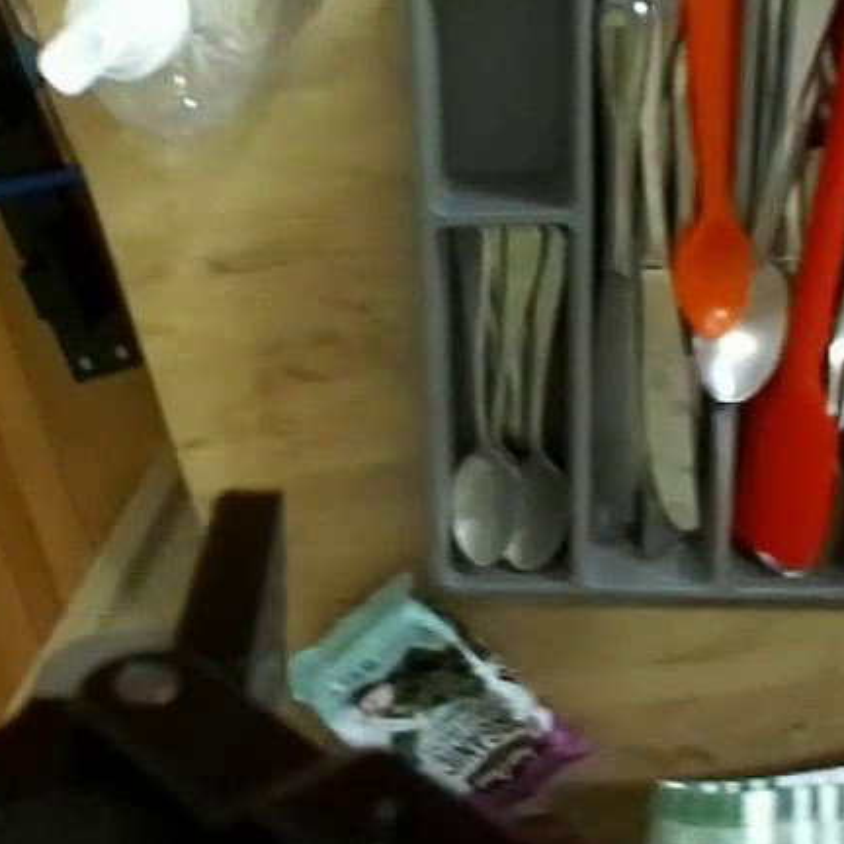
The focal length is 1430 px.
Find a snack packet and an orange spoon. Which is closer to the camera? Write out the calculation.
Snack packet: pixel (438, 698), depth: about 70.9 cm
Orange spoon: pixel (716, 268), depth: about 60.5 cm
Compare the depths: 60.5 < 70.9
Answer: orange spoon
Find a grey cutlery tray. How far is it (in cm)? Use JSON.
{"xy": [497, 210], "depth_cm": 59.9}
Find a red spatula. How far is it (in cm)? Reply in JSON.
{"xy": [794, 464], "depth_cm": 63.0}
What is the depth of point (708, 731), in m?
0.742
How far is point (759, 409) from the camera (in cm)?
63.4
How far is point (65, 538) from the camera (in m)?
1.809
